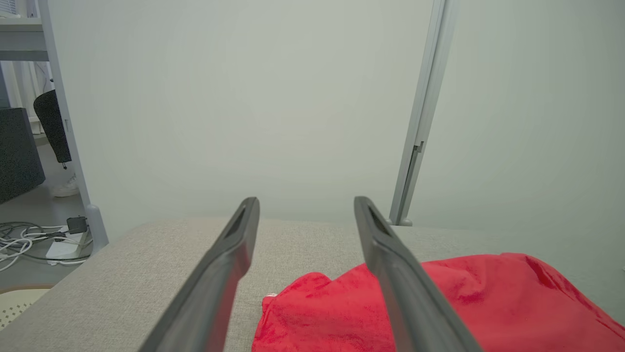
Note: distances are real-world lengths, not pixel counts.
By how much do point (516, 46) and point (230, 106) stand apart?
788 mm

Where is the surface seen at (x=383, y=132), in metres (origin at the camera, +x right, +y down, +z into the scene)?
(0.204, -0.124, 0.691)

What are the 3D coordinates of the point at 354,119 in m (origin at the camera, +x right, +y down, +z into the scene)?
(0.118, -0.158, 0.672)

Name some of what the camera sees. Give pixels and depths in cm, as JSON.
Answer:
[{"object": "power strip", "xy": [63, 244], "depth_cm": 96.9}]

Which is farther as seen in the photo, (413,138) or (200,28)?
(413,138)

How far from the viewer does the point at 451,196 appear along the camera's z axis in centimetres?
78.0

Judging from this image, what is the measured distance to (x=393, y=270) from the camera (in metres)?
0.07

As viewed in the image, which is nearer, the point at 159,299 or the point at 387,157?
the point at 159,299

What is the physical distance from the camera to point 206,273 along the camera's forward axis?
6.8cm

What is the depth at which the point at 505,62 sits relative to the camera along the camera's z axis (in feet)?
2.09

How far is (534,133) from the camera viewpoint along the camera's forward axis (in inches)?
27.91

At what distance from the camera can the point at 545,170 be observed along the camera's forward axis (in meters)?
0.75

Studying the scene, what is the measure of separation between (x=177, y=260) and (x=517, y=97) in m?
0.92

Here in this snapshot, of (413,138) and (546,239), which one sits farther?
(413,138)

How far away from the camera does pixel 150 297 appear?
0.28 metres

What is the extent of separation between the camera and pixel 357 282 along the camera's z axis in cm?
26.1

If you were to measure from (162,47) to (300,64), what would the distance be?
340mm

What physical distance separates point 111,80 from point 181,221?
1.412 feet
